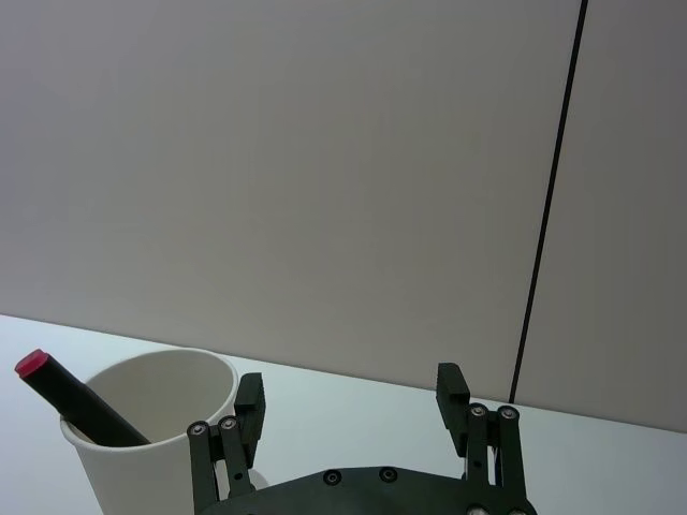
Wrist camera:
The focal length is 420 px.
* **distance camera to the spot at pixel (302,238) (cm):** 39.3
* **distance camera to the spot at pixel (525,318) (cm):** 36.3
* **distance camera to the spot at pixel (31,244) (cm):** 48.2
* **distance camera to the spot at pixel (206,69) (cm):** 35.8
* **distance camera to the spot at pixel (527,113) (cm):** 30.6
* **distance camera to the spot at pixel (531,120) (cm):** 30.7
